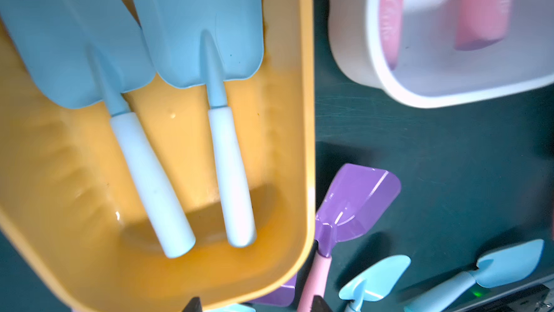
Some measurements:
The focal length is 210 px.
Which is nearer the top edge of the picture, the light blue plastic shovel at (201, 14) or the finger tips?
The light blue plastic shovel at (201, 14).
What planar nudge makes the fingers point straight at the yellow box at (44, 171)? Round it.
13 centimeters left and 3 centimeters up.
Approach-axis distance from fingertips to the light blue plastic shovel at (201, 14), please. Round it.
About 10 centimeters.
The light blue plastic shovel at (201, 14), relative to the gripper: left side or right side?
Left.
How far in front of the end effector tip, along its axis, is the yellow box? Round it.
About 5 centimeters.
